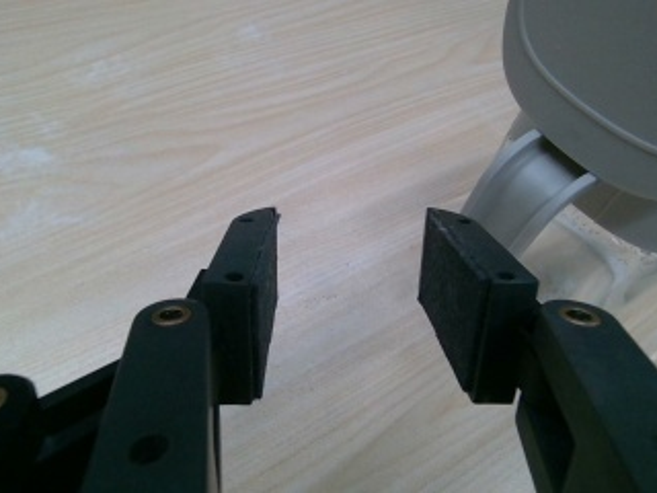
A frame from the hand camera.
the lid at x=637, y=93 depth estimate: 10.0 cm
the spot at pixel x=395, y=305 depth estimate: 19.2 cm
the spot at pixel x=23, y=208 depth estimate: 19.9 cm
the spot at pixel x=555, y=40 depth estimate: 11.0 cm
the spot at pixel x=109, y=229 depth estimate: 19.8 cm
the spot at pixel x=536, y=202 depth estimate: 12.3 cm
